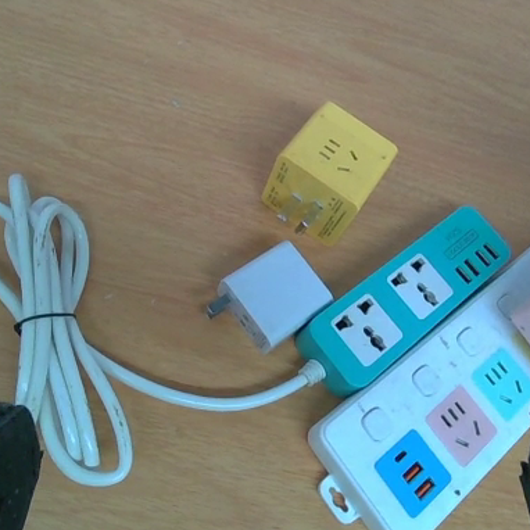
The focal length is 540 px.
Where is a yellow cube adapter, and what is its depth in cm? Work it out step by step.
Location: (326, 172)
Edges: (291, 223), (360, 122)
Size in pixels = √((360 − 291)² + (223 − 122)²) = 122 px
Actual size ≈ 8.0 cm
Depth = focal length × actual size ÷ size in pixels = 540 × 8.0 ÷ 122 = 35.4 cm
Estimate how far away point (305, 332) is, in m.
0.32
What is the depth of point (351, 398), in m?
0.31
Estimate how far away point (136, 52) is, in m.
0.41
